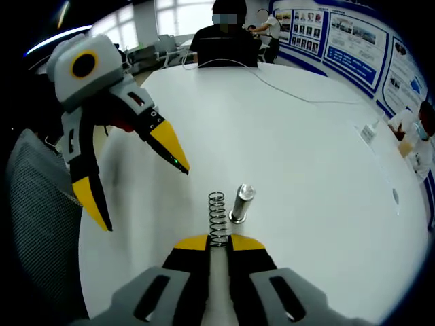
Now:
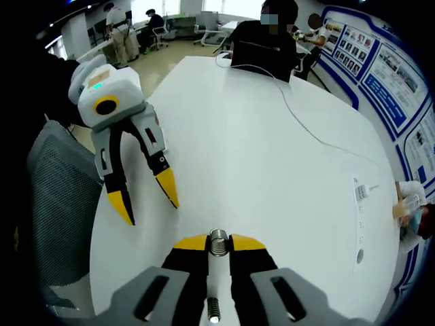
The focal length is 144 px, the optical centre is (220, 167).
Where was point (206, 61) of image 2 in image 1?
[174, 68]
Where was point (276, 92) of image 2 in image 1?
[249, 75]
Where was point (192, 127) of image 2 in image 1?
[175, 116]
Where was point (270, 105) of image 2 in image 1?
[248, 84]
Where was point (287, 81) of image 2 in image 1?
[255, 66]
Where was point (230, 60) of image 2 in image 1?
[196, 63]
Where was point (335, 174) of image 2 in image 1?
[337, 124]
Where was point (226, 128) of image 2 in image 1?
[211, 108]
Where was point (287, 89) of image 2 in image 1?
[258, 71]
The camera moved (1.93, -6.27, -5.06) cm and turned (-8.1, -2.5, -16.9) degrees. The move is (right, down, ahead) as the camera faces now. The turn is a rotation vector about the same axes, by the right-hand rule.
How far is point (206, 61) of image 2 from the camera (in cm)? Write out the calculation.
Match in image 1: (174, 68)
Lens distortion: too large to triangulate
Estimated depth ~ 43.9 cm
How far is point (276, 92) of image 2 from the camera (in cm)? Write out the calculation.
Match in image 1: (249, 75)
Lens distortion: too large to triangulate
Estimated depth ~ 37.6 cm
